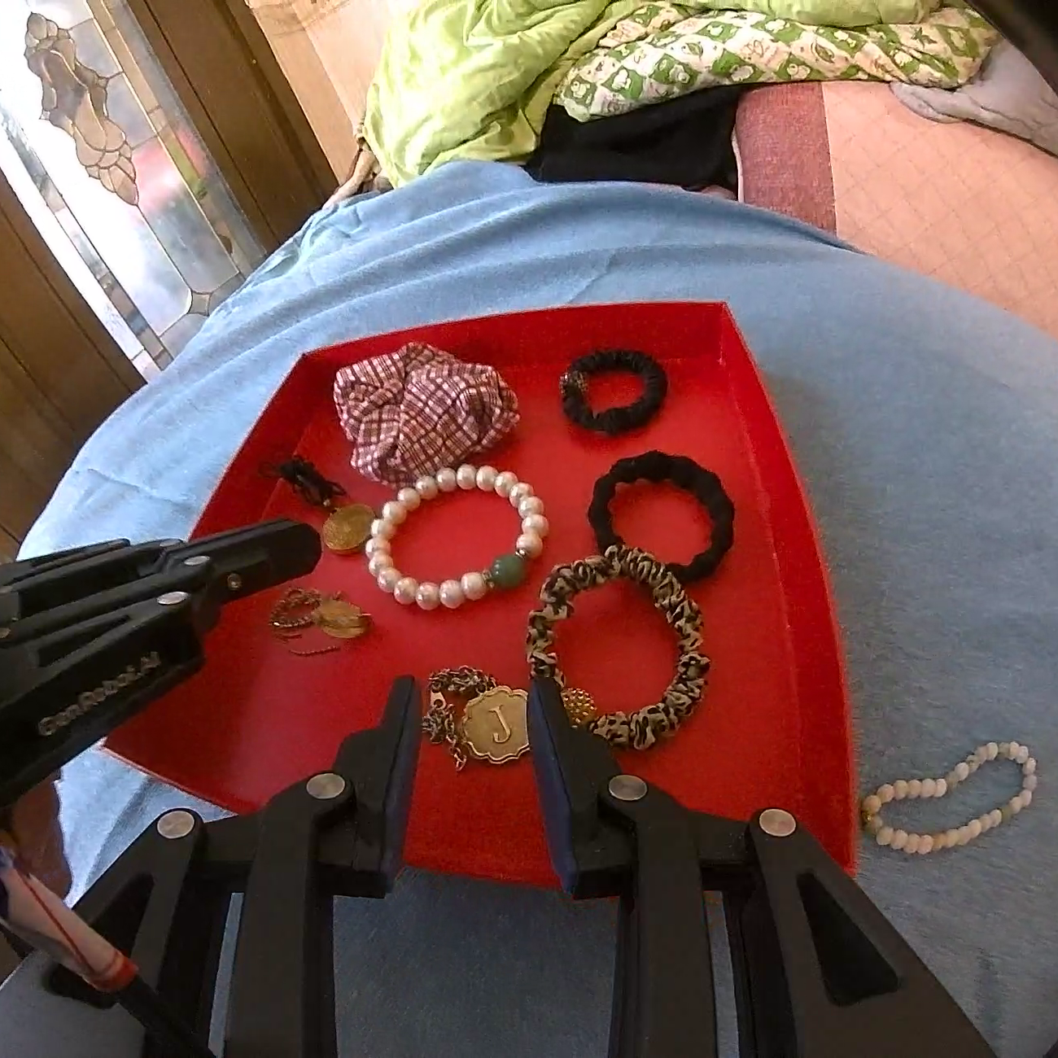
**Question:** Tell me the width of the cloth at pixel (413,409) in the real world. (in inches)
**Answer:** 2.8 inches or so.

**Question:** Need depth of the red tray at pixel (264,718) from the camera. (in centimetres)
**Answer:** 17.1 centimetres from the camera.

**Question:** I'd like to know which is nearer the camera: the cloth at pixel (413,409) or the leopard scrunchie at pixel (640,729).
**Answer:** The leopard scrunchie, it seems.

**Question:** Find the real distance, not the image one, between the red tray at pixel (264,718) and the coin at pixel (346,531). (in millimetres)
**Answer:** Around 85 millimetres, point to point.

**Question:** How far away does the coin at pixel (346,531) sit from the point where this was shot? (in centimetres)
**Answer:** Looks like 20.9 centimetres.

